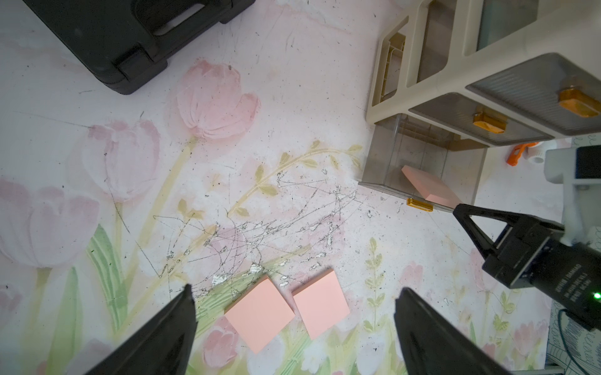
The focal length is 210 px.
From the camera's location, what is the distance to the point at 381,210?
15.06 inches

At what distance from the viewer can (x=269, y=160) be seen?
1.063 ft

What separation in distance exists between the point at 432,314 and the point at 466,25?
275mm

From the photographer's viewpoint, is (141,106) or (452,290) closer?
(141,106)

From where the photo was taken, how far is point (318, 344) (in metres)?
0.35

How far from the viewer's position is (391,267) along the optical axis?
15.27 inches

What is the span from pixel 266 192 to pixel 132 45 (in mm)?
220

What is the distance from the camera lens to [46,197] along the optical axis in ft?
0.82

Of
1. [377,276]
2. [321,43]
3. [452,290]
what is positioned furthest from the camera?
[452,290]

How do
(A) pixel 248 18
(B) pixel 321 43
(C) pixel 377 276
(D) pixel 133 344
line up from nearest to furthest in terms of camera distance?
(D) pixel 133 344 → (A) pixel 248 18 → (B) pixel 321 43 → (C) pixel 377 276

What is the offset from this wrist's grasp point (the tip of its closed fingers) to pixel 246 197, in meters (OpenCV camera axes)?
(-0.074, -0.030, 0.219)

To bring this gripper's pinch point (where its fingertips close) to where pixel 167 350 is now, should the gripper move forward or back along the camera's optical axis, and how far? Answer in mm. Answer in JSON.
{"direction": "back", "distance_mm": 19}

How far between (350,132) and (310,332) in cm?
31.5

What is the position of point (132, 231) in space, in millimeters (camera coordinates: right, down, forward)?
(-213, 59, 273)

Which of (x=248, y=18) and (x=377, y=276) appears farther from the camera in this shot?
(x=377, y=276)

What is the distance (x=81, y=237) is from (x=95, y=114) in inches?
5.65

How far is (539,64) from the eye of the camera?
0.564 feet

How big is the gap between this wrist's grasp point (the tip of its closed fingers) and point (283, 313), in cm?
26.3

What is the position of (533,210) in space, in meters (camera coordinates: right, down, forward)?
(0.570, 0.063, 0.505)

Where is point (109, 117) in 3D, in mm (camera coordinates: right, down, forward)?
(-237, -77, 266)

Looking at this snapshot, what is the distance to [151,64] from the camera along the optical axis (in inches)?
9.73

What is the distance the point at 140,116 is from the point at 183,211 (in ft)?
0.42

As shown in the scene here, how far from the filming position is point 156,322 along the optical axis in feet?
0.24

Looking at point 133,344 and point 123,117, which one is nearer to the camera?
point 133,344

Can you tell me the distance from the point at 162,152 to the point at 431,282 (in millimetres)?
517

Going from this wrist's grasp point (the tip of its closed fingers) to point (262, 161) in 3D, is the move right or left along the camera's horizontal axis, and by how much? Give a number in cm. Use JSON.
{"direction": "left", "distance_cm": 5.2}

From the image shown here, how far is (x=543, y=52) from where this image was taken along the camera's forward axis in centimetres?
16.2
